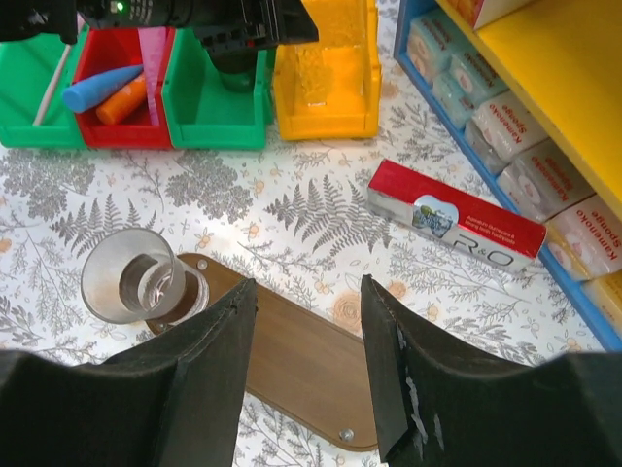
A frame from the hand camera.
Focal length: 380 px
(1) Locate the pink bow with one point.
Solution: Not found
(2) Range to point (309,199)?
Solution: About 47.2cm
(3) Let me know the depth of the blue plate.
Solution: No blue plate visible
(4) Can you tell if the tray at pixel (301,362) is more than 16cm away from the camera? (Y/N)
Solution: Y
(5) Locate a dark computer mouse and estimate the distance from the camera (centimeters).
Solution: Not visible
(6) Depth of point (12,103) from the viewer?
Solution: About 51.1cm
